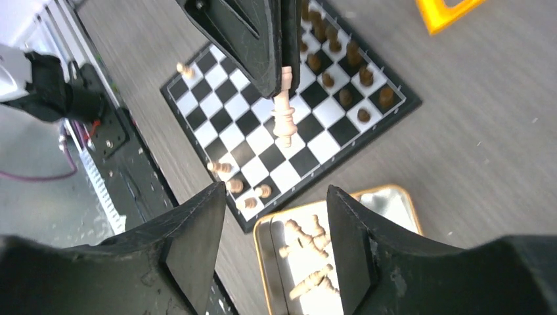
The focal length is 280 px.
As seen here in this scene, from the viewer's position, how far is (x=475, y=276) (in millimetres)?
42

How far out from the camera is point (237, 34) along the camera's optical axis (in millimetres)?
179

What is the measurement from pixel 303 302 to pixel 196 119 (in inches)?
11.90

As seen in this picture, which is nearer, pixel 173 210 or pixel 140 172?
pixel 173 210

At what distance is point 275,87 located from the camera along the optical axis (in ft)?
0.580

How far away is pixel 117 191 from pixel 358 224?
50.8 centimetres

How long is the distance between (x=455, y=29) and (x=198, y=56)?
360 mm

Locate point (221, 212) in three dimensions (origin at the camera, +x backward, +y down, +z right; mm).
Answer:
(-143, 27, -29)

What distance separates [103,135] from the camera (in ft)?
1.685

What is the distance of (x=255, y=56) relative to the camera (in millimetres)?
177

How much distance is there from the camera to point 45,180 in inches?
22.18

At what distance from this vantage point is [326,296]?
14.01 inches

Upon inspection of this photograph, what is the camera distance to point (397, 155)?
0.351 m

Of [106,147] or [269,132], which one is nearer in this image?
[269,132]

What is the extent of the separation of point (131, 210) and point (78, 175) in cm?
15.0

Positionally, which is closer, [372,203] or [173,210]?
[173,210]

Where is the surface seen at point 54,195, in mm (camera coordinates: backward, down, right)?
(-550, 72, -442)
